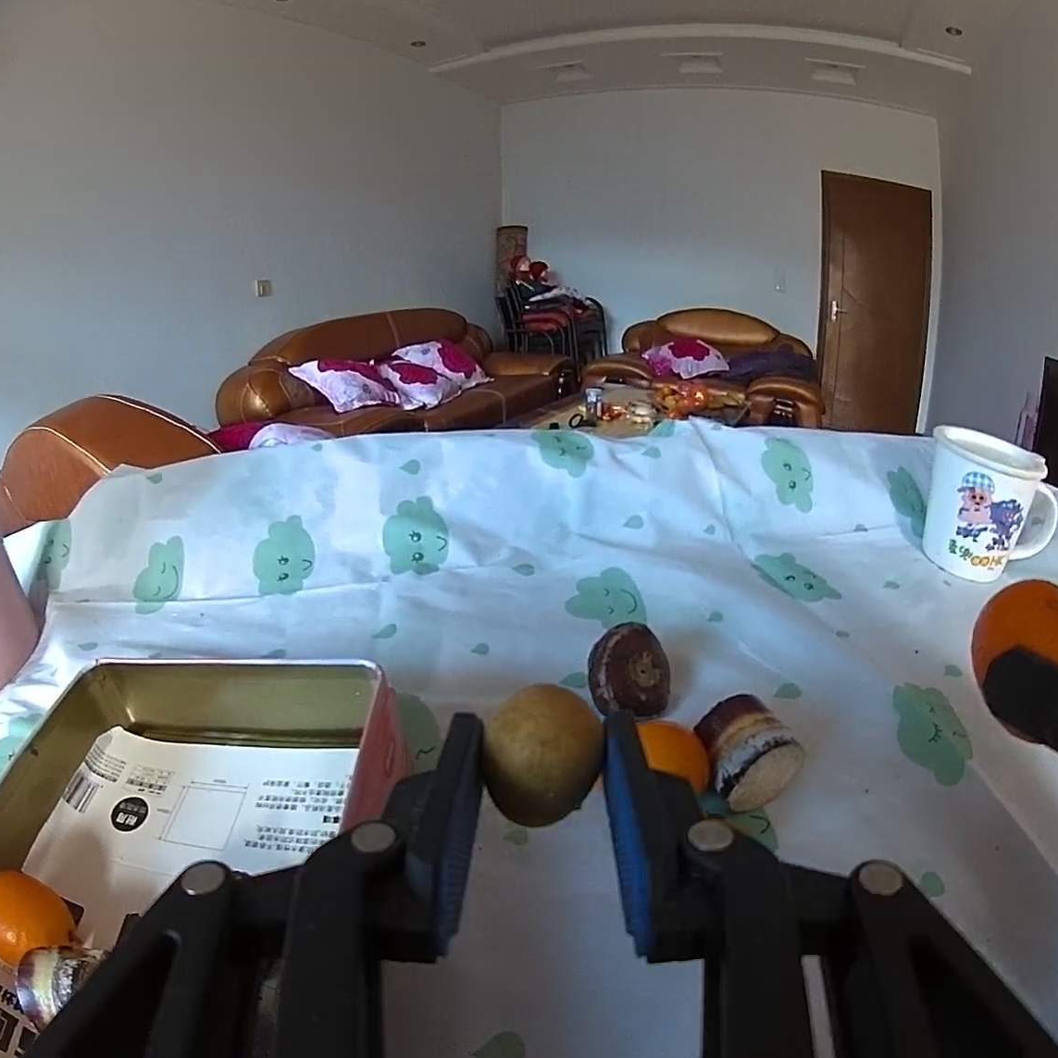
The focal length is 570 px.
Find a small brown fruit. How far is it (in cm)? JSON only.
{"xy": [545, 737], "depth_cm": 10.4}
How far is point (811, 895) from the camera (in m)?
0.066
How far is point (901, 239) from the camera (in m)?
2.981
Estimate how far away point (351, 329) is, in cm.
268.8
